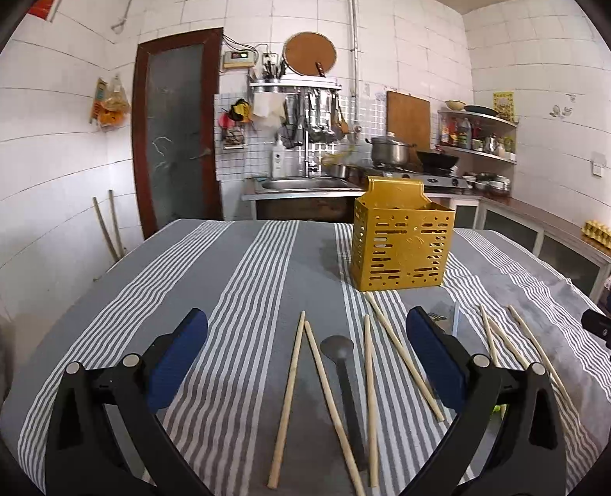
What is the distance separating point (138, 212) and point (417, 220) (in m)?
1.808

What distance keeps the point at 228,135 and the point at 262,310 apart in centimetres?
123.9

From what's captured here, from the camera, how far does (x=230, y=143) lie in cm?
126.1

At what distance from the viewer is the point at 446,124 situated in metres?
1.608

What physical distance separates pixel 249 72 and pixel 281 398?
1659 mm

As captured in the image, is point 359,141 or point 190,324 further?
point 359,141

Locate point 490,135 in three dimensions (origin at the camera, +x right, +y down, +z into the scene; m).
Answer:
(1.568, -0.941, 1.412)

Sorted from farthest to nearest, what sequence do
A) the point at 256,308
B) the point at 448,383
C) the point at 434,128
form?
the point at 434,128 → the point at 256,308 → the point at 448,383

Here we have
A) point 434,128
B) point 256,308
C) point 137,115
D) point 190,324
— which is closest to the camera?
point 190,324

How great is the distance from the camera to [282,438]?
15.0cm

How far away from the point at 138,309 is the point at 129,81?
5.773 feet

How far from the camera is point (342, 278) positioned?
0.388 m

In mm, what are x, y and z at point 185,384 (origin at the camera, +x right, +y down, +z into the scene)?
(-118, 135, 188)

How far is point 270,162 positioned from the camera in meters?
1.519

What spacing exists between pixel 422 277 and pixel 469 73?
8.390ft

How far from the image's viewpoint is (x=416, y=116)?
1.558 metres

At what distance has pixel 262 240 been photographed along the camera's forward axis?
0.515 m

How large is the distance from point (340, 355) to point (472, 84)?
271.6 cm

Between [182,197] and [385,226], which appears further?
[182,197]

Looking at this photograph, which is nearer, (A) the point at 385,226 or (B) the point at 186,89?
(A) the point at 385,226

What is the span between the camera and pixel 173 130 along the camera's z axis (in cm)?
130.3

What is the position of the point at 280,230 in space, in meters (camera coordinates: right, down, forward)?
(-0.059, -0.042, 0.572)

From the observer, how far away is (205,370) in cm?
20.9
